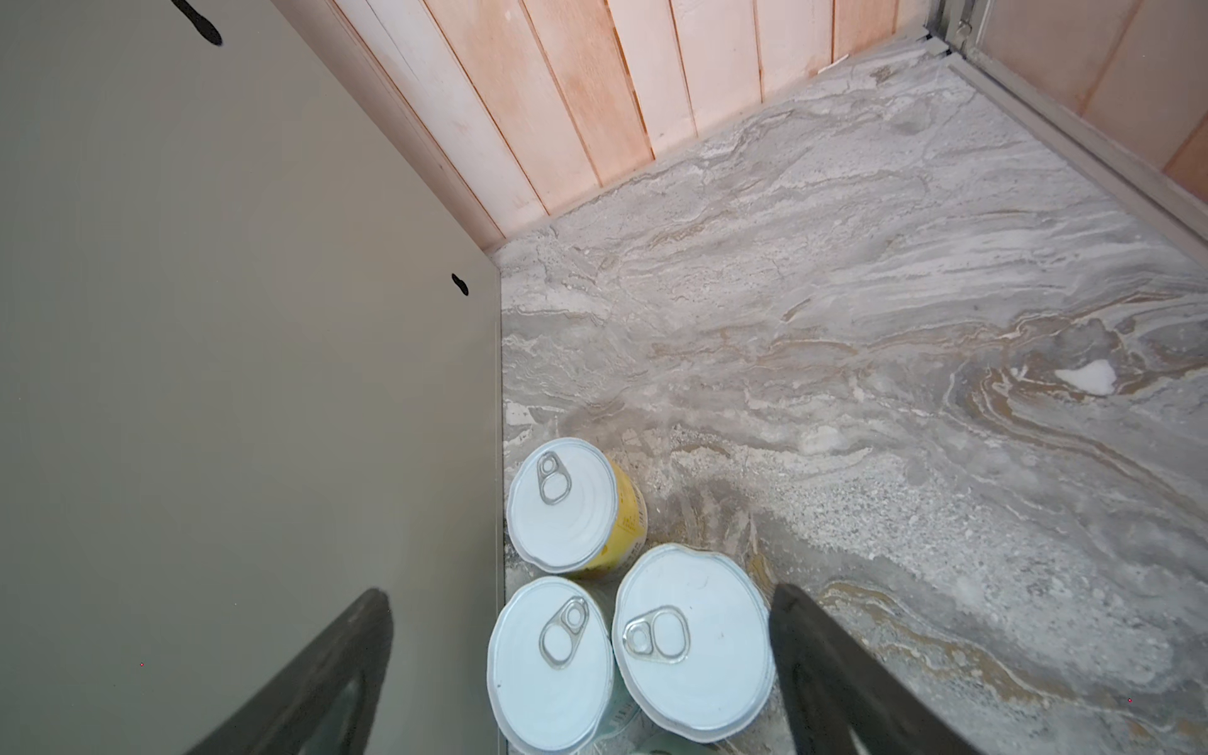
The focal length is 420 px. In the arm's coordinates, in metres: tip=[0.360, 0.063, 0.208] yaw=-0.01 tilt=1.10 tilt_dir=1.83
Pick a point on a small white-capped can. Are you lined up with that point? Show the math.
Small white-capped can: pixel (564, 703)
Spot straight below the gripper: (701, 633)
Error right in the picture ~ -0.072 m
Error up in the picture ~ -0.027 m
Picture right, in the arm's axes = (cos(yaw), sin(yaw)) = (cos(-0.01), sin(-0.01)) = (1.000, -0.010)
Picture up, in the arm's axes = (-sin(yaw), cos(yaw)) = (0.010, 1.000)
Move = error right * picture right + error up * picture up = -0.072 * (1.000, -0.010) + (-0.027) * (0.010, 1.000) = (-0.072, -0.026) m
Target = tip + move = (0.360, 0.063) + (-0.072, -0.026) = (0.288, 0.037) m
Distance to move = sqrt((-0.072)**2 + (-0.026)**2) = 0.077 m
Lined up (within 0.02 m)? 0.077 >= 0.02, so no
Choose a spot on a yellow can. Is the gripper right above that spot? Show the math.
Yellow can: pixel (576, 504)
Spot straight below the gripper: (701, 633)
Error right in the picture ~ -0.064 m
Error up in the picture ~ 0.063 m
Picture right, in the arm's axes = (cos(yaw), sin(yaw)) = (cos(-0.01), sin(-0.01)) = (1.000, -0.010)
Picture up, in the arm's axes = (-sin(yaw), cos(yaw)) = (0.010, 1.000)
Move = error right * picture right + error up * picture up = -0.064 * (1.000, -0.010) + 0.063 * (0.010, 1.000) = (-0.063, 0.064) m
Target = tip + move = (0.360, 0.063) + (-0.063, 0.064) = (0.297, 0.127) m
Distance to move = sqrt((-0.063)**2 + 0.064**2) = 0.090 m
Lined up (within 0.02 m)? 0.090 >= 0.02, so no
